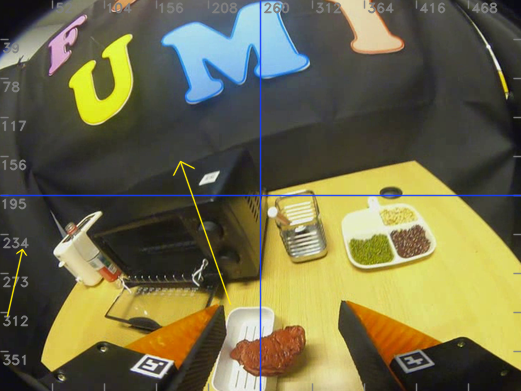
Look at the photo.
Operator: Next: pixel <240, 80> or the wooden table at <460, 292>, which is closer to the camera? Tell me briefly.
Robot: The wooden table at <460, 292>.
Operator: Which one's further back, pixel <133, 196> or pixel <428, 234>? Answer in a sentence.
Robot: Pixel <133, 196> is farther.
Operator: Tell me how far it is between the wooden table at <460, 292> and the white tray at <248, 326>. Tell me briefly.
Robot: 0.328 m or so.
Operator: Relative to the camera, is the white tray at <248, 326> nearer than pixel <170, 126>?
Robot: Yes
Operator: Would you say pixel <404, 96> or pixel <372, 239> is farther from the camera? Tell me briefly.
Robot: Probably pixel <404, 96>.
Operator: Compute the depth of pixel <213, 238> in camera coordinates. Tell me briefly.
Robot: Around 0.327 m.
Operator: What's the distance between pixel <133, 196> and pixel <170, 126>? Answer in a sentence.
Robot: I'd say 0.246 m.
